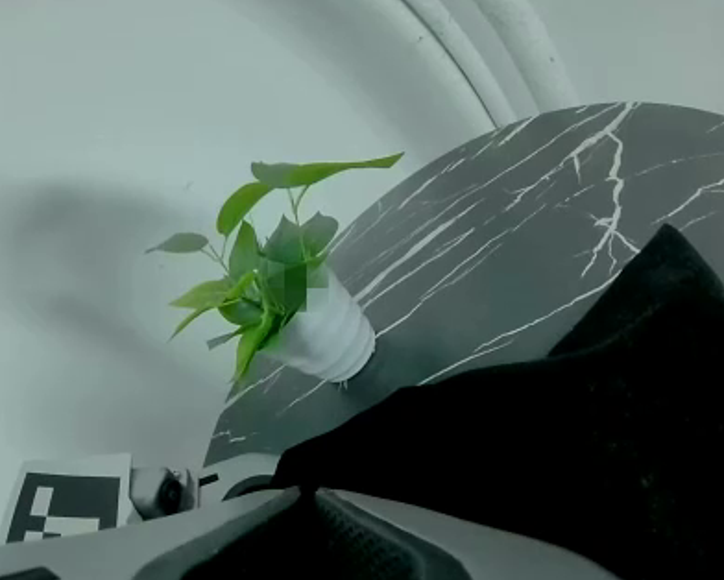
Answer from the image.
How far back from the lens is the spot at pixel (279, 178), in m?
approximately 0.242 metres
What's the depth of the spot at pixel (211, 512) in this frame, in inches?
approximately 2.4 inches
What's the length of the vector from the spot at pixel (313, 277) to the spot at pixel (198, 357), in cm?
approximately 36.6 centimetres
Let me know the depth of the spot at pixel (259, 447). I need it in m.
approximately 0.291 metres
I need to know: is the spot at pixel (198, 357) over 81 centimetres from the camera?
no
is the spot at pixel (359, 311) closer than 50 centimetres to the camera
yes
